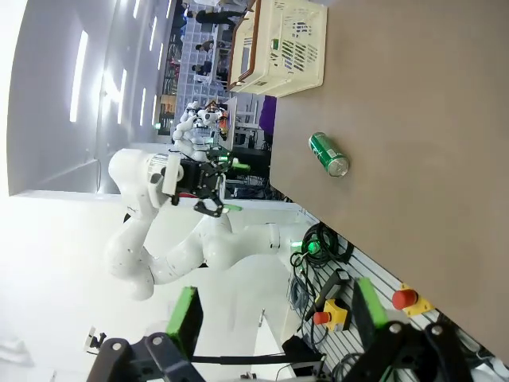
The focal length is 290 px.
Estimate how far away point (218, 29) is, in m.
5.30
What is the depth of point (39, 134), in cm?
189.4
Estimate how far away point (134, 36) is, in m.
4.19
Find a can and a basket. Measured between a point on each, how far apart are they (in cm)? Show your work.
Can: pixel (328, 154), depth ≈ 61.4 cm
Basket: pixel (283, 44), depth ≈ 68.2 cm
Difference in the image plane ≈ 31.9 cm
Depth difference = 68.2 - 61.4 = 6.8 cm
Distance = √(difference in the image plane² + depth difference²) = √(31.9² + 6.8²) = 32.6 cm
